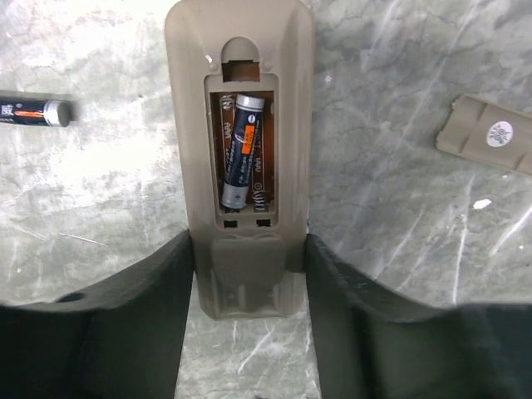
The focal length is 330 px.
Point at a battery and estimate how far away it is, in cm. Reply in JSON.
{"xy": [246, 128], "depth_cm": 11.1}
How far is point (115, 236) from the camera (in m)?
0.150
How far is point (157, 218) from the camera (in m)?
0.148
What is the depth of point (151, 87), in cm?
12.4
